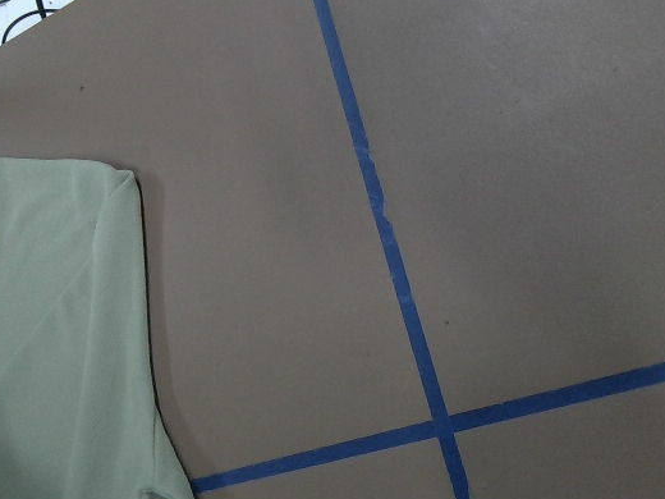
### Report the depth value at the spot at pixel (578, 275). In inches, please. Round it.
Depth: 13 inches.

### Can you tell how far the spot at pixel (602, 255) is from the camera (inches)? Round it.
Somewhere near 13 inches.

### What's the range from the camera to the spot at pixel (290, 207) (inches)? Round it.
Estimated at 16 inches.

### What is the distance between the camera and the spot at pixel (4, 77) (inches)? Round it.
Roughly 21 inches.

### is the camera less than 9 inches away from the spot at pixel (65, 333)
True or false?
false

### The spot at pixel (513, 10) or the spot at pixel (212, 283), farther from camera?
The spot at pixel (212, 283), it's more distant.

